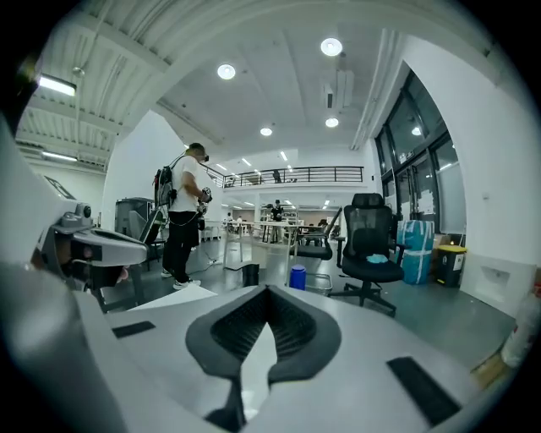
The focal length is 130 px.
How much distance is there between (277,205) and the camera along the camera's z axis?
5049 mm

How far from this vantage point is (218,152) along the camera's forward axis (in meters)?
6.969

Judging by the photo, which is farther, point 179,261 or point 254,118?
point 254,118

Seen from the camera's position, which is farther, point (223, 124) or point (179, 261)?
point (223, 124)

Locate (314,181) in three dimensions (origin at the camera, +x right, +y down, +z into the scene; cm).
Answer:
(189.9, -173.2, 529.3)

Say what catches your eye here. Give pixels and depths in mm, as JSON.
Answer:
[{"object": "bottle", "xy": [296, 276], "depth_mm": 253}]

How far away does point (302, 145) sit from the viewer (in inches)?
223.76

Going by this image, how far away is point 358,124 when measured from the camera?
152.99 inches

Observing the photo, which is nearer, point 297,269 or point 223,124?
point 297,269

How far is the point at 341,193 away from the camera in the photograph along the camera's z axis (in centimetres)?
505.6

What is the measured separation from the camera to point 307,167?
220.53 inches

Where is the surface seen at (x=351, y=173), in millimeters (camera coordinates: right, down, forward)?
(3615, -2119, 4990)

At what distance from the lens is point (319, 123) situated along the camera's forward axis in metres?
4.456

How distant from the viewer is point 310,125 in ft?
15.430

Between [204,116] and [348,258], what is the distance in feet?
23.206

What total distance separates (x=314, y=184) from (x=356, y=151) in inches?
108.54

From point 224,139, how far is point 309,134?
4.442m

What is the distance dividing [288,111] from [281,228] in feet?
15.883
